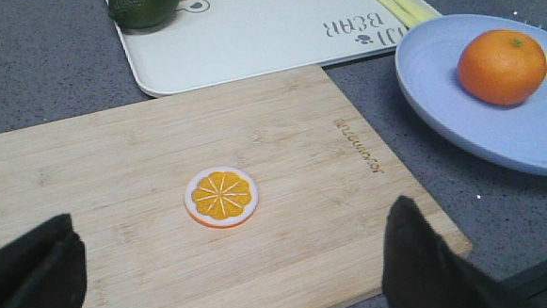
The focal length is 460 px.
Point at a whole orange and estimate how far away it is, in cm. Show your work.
Pixel: (502, 67)
Endpoints: (485, 101), (520, 32)
Size in the image = √((520 − 485)² + (101 − 32)²) = 77 px
Actual size ≈ 7.3 cm
Distance from the camera = focal length × actual size ÷ size in the image = 460 × 7.3 ÷ 77 = 43.6 cm
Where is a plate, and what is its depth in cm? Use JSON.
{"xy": [506, 136], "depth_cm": 43.2}
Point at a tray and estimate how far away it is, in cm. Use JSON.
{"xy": [276, 10], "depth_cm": 57.6}
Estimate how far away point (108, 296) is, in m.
0.299
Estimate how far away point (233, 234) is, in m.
0.335
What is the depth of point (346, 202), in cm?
35.9
